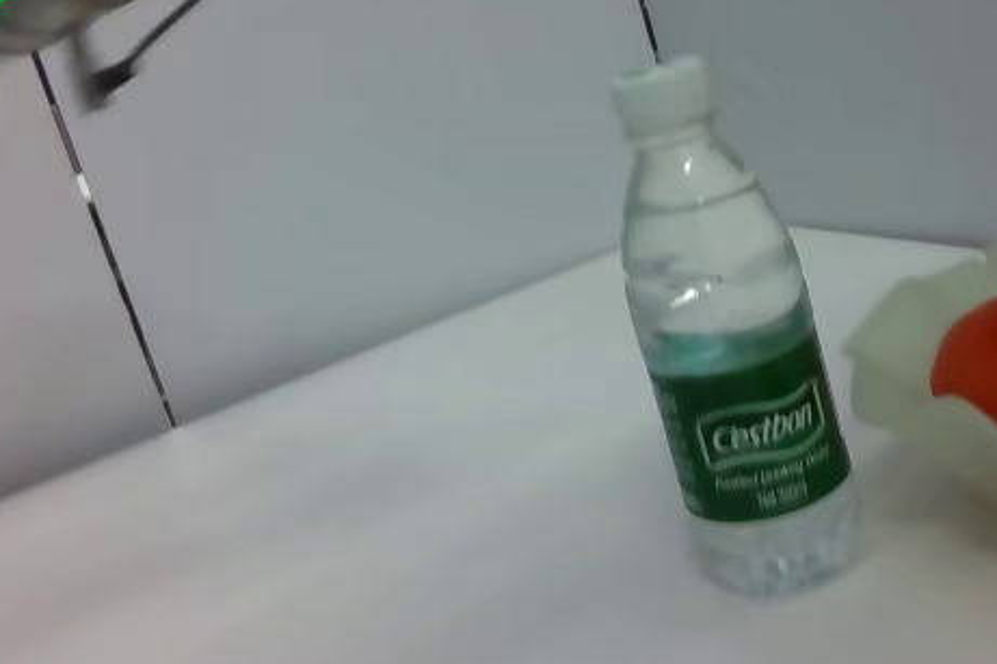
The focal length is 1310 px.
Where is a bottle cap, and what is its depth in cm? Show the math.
Position in the image: (660, 98)
Edge pixels: (619, 112), (710, 83)
Size in pixels = √((710 - 619)² + (112 - 83)²) = 96 px
Actual size ≈ 3.1 cm
Depth = focal length × actual size / size in pixels = 1310 × 3.1 / 96 = 42.3 cm
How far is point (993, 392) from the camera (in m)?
0.436
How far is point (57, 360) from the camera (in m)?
0.822
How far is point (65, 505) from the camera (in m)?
0.749
